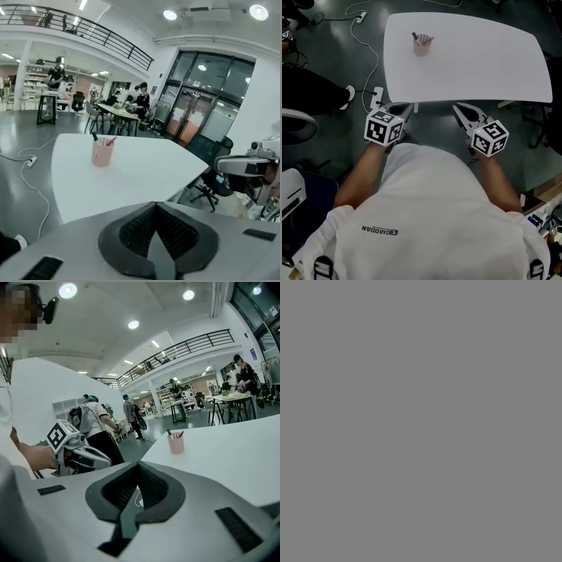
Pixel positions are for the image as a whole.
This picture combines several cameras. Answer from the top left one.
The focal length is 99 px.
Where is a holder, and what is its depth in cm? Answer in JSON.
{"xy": [103, 153], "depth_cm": 36.8}
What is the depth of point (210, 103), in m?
3.398
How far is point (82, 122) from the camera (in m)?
2.726
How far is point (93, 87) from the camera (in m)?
4.630
